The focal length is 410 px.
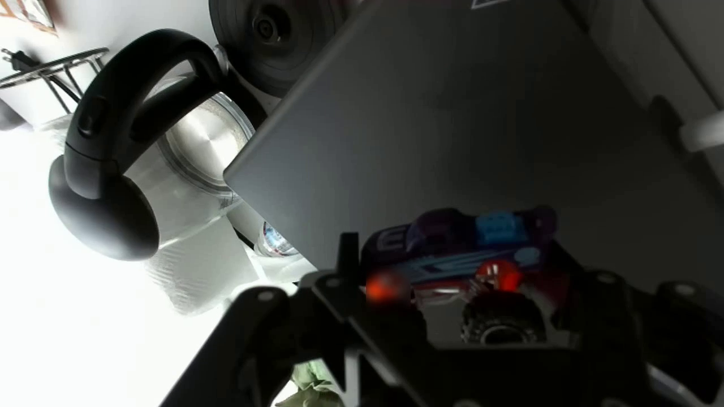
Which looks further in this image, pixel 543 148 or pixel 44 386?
pixel 44 386

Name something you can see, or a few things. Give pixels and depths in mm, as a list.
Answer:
- truck (461,254): 132 mm
- kettle (181,169): 519 mm

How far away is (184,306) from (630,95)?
54.1cm

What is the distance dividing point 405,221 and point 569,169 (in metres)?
0.086

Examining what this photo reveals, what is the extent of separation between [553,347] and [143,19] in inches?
19.93

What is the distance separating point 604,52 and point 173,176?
1.566 ft

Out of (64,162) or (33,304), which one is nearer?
(64,162)

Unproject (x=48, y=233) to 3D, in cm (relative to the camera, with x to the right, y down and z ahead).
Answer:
(-48.2, 4.2, 63.4)

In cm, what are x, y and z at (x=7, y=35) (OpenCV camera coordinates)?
(-45.9, -22.0, 53.5)

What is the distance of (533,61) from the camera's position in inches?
6.36

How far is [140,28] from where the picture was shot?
455mm

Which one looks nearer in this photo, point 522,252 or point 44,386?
point 522,252

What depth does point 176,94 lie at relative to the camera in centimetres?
39.1

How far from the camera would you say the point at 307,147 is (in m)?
0.224

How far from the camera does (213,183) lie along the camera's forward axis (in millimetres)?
515

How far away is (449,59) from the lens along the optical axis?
0.172 metres

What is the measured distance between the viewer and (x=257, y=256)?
0.518m

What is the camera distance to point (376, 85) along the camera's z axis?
0.190 metres
